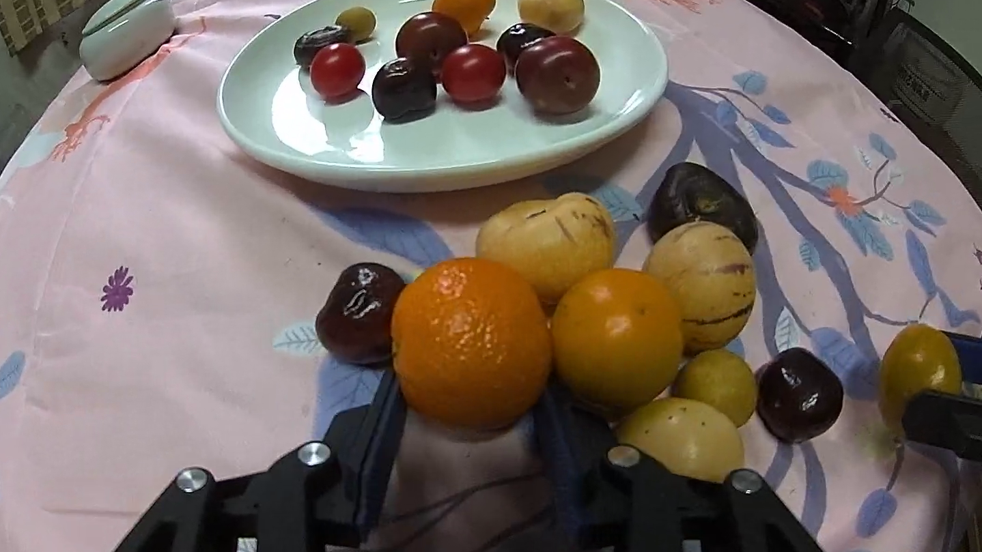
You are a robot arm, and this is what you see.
estimated depth of the bright orange at (468, 326): 9.3 cm.
the bright orange at (468, 326) aperture needed: 3.8 cm.
true distance the yellow fruit at (703, 262) to the bright orange at (468, 326): 6.9 cm.
